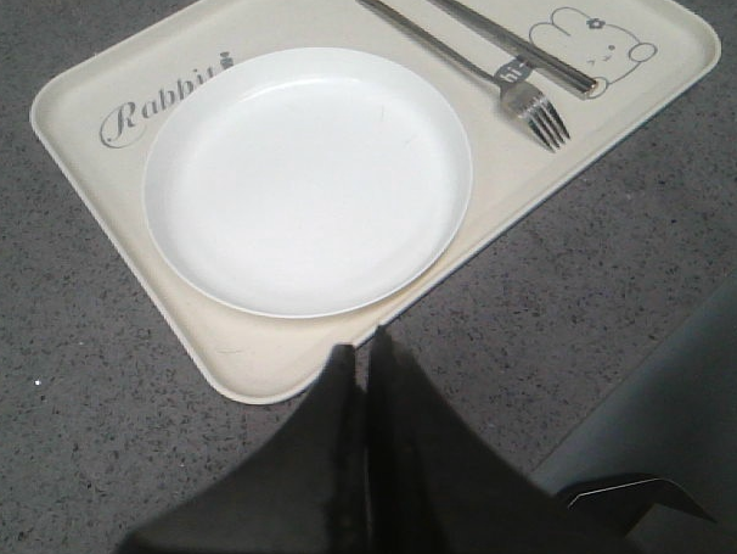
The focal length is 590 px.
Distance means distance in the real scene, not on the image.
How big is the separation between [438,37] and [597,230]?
0.573 ft

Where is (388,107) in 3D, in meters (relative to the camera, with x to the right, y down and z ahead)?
(0.013, -0.106, 0.371)

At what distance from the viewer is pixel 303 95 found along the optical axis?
0.379 meters

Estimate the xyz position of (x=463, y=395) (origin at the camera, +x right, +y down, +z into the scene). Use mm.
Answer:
(47, 57, 294)

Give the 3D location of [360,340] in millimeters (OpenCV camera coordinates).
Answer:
(-4, 32, 302)

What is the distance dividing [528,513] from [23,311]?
32.9 cm

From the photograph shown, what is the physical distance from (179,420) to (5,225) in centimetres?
16.5

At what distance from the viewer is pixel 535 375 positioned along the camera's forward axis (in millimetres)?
296

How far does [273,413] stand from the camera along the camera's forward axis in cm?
29.3

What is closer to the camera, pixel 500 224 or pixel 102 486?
pixel 102 486

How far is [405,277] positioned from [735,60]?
0.883 ft

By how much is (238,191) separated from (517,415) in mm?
197

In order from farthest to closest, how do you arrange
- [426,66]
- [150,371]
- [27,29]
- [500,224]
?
[27,29] > [426,66] > [500,224] > [150,371]

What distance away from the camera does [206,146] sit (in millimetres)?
362

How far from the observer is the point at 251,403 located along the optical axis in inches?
11.44

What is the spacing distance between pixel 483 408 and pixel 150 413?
16.2 cm

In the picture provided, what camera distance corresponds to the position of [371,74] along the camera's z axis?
374mm

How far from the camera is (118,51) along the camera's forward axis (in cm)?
39.7

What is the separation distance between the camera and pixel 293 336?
0.309 meters

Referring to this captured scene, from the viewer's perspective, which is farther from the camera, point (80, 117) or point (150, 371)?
point (80, 117)

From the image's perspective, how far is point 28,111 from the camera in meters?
0.390

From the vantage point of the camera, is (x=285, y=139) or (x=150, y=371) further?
(x=285, y=139)

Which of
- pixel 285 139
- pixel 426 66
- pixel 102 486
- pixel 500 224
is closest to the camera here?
pixel 102 486
